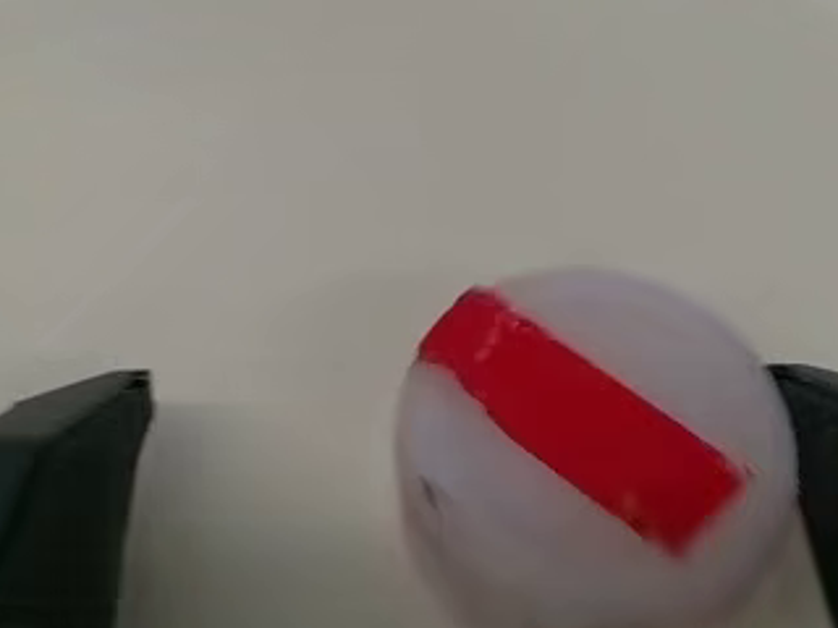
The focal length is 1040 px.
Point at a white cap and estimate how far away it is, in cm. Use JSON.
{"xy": [593, 472], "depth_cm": 8.4}
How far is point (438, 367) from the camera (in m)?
0.090
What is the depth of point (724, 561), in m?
0.083
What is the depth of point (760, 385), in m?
0.087
